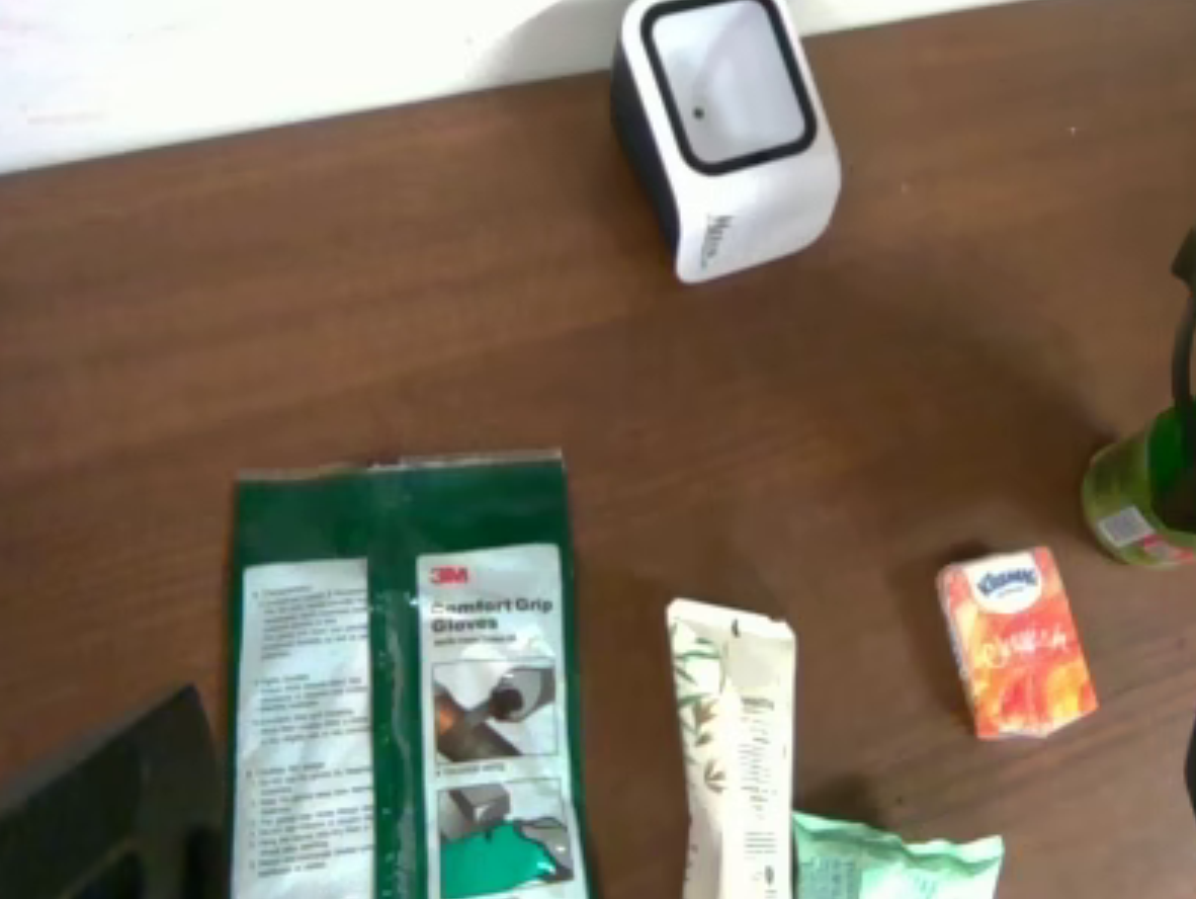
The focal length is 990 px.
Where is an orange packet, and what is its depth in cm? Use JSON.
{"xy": [1000, 593], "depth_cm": 44.9}
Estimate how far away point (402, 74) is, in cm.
50.4
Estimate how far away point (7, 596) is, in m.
0.390
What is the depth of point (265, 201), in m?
0.481
